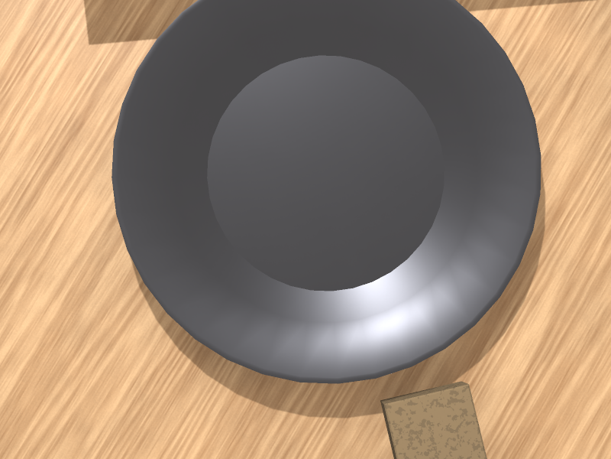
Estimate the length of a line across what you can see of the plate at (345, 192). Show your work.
Actual size: about 21.9 cm
Edge pixels: (113, 192), (540, 192)
Size in pixels = 540 - 113 = 427 px
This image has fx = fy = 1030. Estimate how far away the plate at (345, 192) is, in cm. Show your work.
Depth = focal length * actual size / size in pixels = 1030 * 21.9 / 427 = 52.8 cm
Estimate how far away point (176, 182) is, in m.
0.545
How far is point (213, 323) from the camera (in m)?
0.529
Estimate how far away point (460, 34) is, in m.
0.541
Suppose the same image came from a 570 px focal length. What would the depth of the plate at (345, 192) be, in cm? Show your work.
Depth = focal length * actual size / size in pixels = 570 * 21.9 / 427 = 29.2 cm
